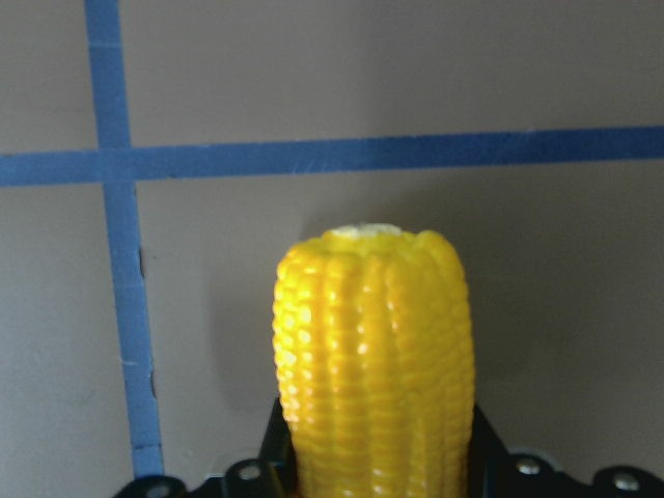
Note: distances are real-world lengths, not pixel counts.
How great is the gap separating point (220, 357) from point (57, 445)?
6.3cm

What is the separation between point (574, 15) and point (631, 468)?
0.12 meters

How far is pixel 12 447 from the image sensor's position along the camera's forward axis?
0.16m

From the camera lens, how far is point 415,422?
4.18 inches

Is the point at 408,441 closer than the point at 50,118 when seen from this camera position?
Yes

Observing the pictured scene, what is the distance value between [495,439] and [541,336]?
4.6 centimetres

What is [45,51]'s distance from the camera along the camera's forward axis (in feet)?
0.46

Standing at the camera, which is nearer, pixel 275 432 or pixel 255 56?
pixel 275 432

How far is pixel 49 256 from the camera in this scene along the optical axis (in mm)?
148

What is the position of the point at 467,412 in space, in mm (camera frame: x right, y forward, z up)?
(32, 116, -40)

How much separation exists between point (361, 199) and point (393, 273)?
4.4 cm

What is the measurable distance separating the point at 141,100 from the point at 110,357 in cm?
8.1

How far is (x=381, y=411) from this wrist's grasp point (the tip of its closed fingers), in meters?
0.06

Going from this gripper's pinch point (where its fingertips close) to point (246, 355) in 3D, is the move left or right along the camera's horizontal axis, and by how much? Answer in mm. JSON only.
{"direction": "left", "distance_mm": 40}

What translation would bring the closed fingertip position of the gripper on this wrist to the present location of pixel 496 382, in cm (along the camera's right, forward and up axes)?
(3.9, -0.7, 1.6)

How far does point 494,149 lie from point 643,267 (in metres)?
0.06

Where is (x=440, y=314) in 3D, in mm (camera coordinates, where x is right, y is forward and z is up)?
(24, 109, -15)

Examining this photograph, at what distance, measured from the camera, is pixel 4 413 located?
0.510 feet

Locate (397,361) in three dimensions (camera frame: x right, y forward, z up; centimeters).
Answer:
(1.3, 10.4, -2.5)

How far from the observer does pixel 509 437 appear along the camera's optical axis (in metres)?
0.16

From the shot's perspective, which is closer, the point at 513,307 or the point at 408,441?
the point at 408,441

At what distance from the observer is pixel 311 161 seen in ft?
0.47

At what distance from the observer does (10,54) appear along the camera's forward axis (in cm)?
13.9

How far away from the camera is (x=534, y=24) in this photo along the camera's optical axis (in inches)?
5.40
